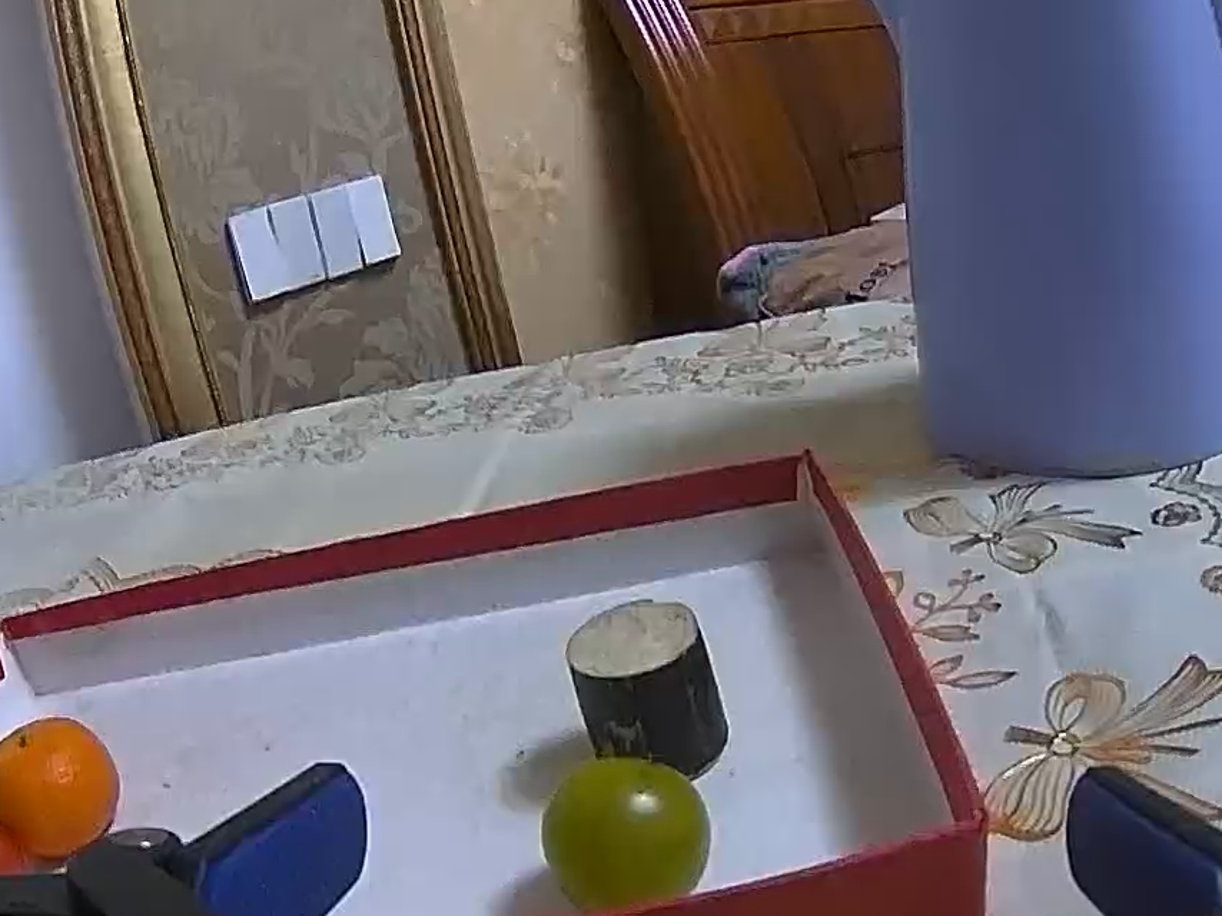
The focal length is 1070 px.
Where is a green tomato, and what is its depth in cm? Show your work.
Location: (621, 830)
Edges: (543, 842), (707, 818)
Size in the image = sqrt((707 - 543)^2 + (842 - 818)^2) = 166 px
Real size: about 3.3 cm
Distance = focal length * real size / size in the image = 1070 * 3.3 / 166 = 21.3 cm
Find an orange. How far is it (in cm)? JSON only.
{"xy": [49, 779], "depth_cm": 25.1}
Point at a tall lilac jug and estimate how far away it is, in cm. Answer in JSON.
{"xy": [1099, 242], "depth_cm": 35.3}
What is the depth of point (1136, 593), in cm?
29.3
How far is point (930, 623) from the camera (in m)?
0.303
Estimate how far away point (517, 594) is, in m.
0.351
